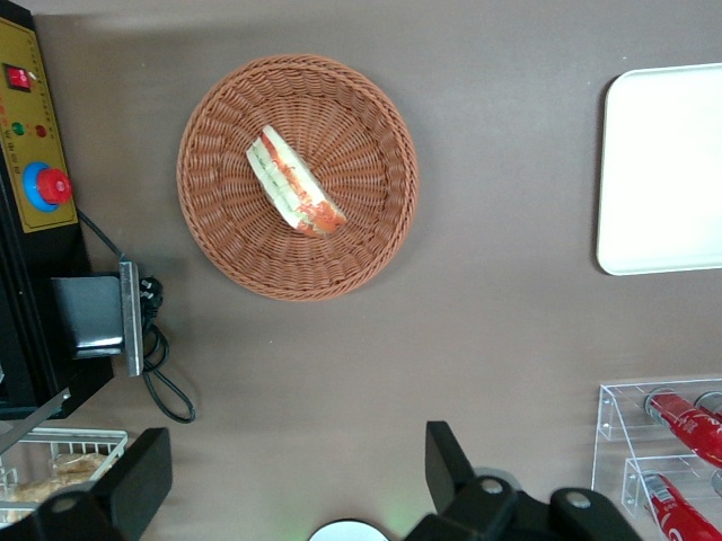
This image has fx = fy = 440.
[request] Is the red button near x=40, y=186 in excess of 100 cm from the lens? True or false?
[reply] false
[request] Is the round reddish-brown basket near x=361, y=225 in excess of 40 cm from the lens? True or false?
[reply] true
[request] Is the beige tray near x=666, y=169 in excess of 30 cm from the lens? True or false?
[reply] true
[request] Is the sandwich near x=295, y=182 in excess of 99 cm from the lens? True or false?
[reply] false
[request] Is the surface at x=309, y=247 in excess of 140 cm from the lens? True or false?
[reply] false
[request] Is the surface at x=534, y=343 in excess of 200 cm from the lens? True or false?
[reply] false
